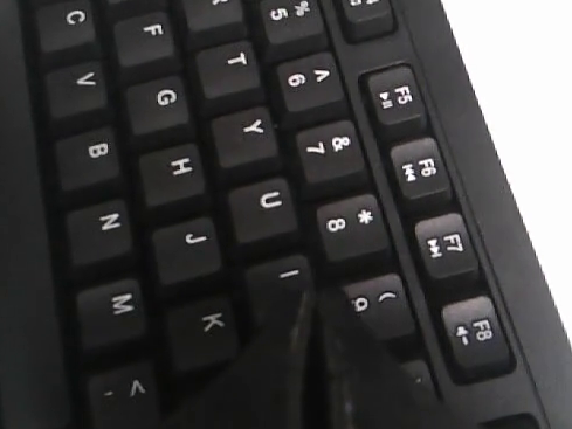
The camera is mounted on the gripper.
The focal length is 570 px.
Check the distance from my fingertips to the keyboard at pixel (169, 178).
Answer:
around 5 cm
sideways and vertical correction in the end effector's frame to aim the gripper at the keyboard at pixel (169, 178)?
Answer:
3 cm left / 3 cm up
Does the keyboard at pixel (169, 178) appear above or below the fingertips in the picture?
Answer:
above
